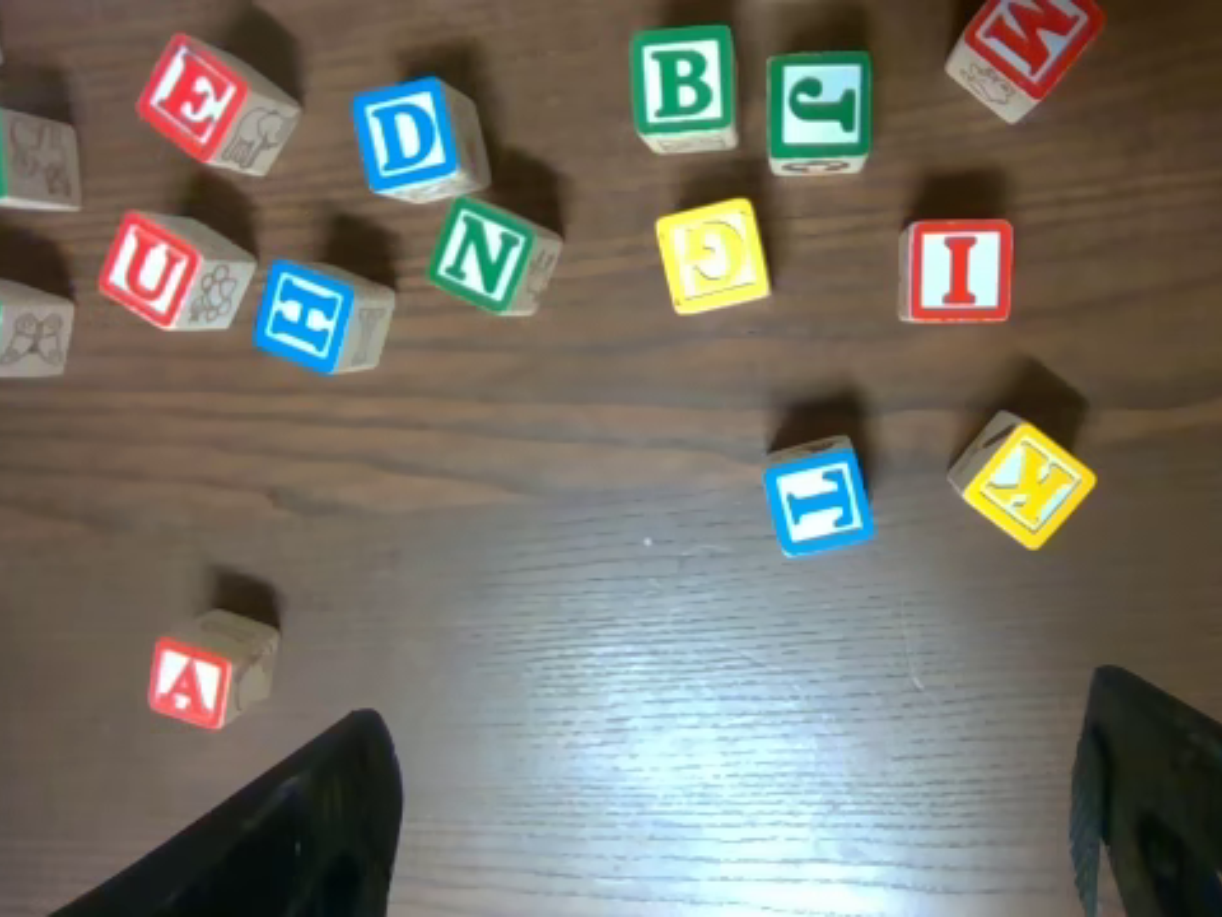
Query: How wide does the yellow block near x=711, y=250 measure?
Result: That'd be about 3.0 cm.
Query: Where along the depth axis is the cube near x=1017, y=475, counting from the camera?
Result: The camera is 25.6 cm from the cube near x=1017, y=475.
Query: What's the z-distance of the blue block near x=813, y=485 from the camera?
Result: 26.3 cm or so.
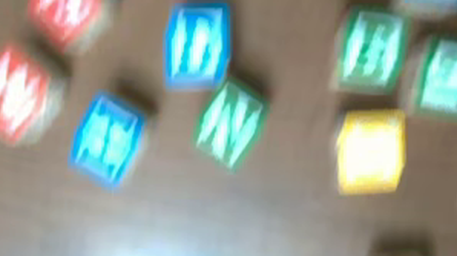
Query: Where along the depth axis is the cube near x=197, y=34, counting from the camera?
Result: The camera is 25.4 cm from the cube near x=197, y=34.
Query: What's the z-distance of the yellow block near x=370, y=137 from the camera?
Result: 25.3 cm or so.
